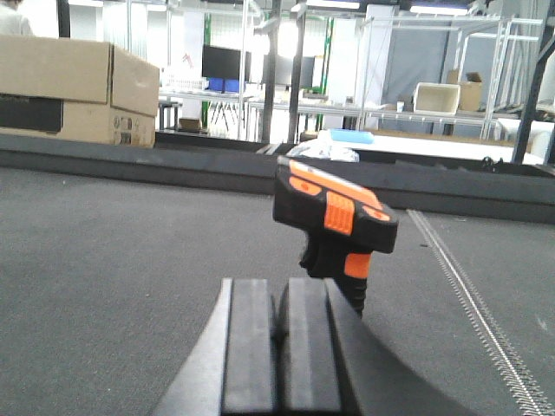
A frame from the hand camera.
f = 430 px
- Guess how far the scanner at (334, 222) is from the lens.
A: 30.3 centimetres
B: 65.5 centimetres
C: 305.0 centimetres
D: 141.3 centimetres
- A
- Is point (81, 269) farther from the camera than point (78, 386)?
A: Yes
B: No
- A
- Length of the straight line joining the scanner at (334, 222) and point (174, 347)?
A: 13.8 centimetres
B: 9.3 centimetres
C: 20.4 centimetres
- C
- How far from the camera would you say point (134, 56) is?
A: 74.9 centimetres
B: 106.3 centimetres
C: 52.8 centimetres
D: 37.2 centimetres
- B
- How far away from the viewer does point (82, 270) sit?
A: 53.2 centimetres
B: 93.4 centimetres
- A
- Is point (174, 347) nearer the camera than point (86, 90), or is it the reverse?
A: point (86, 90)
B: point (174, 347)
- B
